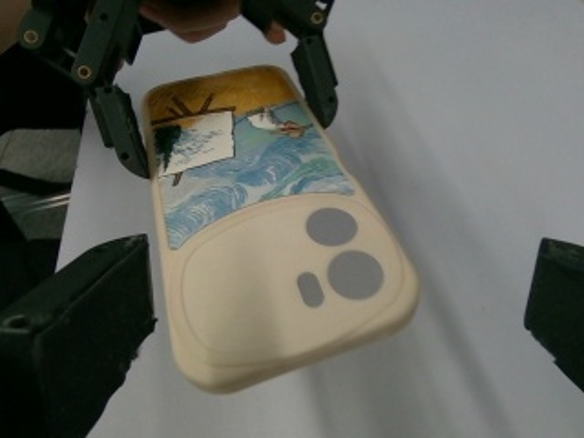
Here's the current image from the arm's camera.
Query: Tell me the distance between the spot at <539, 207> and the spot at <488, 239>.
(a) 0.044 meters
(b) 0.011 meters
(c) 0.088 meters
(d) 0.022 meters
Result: (a) 0.044 meters
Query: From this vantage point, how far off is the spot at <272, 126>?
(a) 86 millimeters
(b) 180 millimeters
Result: (b) 180 millimeters
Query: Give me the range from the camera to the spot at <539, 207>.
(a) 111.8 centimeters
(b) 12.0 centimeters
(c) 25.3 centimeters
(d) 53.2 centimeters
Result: (c) 25.3 centimeters
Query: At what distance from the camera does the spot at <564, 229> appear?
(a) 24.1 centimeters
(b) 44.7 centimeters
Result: (a) 24.1 centimeters
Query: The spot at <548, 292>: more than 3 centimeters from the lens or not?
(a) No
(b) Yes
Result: (b) Yes
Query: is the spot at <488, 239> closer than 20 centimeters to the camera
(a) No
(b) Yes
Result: (a) No
